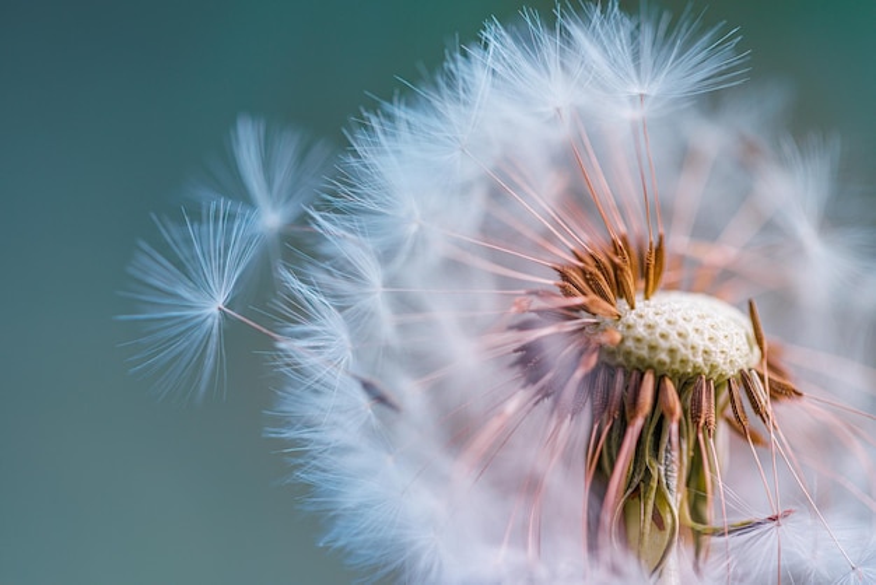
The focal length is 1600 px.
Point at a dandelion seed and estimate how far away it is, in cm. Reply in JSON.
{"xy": [189, 297], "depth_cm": 8.7}
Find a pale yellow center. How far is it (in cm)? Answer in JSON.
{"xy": [683, 336], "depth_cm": 7.6}
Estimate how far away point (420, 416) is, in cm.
8.4
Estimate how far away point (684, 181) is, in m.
0.101
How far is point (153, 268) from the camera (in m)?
0.086
